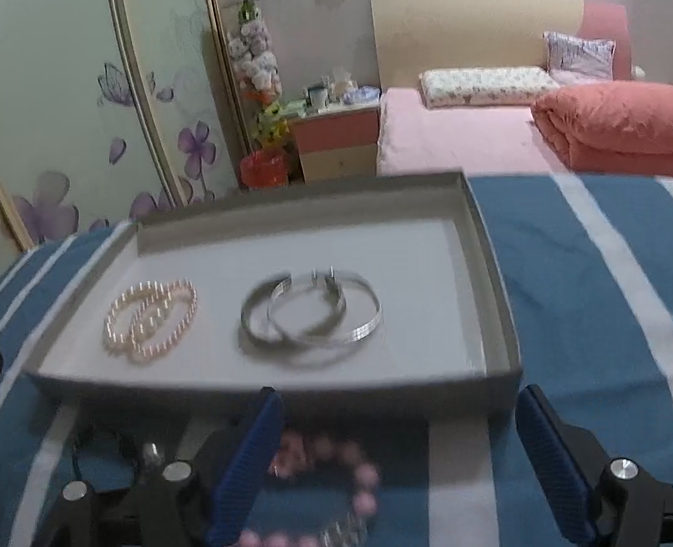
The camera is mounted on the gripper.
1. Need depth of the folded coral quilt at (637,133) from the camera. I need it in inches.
I'd say 31 inches.
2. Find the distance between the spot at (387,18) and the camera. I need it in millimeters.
Somewhere near 1718 millimeters.
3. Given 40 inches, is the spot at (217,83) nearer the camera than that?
No.
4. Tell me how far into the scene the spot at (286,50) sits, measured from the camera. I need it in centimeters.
194 centimeters from the camera.
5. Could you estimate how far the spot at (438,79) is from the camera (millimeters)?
Estimated at 1654 millimeters.
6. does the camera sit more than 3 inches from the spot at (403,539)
Yes.
